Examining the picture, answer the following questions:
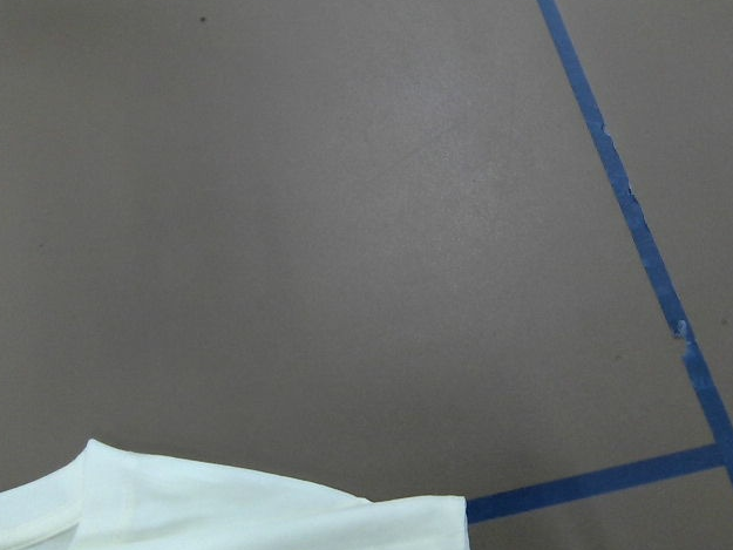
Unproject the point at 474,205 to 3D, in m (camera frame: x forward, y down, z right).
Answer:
(0.295, -0.038, 0.059)

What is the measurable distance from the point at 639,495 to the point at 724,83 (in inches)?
9.03

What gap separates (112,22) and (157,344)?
0.227 metres

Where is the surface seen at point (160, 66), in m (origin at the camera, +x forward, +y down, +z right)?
(0.346, -0.134, -0.132)

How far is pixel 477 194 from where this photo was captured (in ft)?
0.974

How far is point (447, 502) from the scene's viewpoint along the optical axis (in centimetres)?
24.3

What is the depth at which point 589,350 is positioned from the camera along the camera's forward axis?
0.869 ft

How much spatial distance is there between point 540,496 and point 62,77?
37.3 centimetres

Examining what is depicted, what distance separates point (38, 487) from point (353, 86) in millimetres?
274

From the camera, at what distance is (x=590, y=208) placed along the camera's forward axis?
0.945 ft

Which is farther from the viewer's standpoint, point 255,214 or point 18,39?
point 18,39

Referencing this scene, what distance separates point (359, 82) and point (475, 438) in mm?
214

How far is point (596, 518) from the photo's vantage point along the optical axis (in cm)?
24.1

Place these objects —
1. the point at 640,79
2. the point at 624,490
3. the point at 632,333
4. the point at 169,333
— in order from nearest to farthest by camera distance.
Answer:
the point at 624,490, the point at 632,333, the point at 169,333, the point at 640,79

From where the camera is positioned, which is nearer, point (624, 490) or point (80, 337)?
point (624, 490)

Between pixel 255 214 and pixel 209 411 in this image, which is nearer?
pixel 209 411

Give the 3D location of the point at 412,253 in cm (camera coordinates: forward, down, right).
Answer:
(28.9, -1.1, 2.4)

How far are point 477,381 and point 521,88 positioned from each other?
0.565 feet

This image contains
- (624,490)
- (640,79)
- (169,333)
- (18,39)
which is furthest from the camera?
(18,39)

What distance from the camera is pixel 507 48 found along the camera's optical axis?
1.067ft

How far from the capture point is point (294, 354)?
0.912ft

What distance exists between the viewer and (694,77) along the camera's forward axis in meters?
0.306

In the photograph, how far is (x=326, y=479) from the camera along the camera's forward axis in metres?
0.258
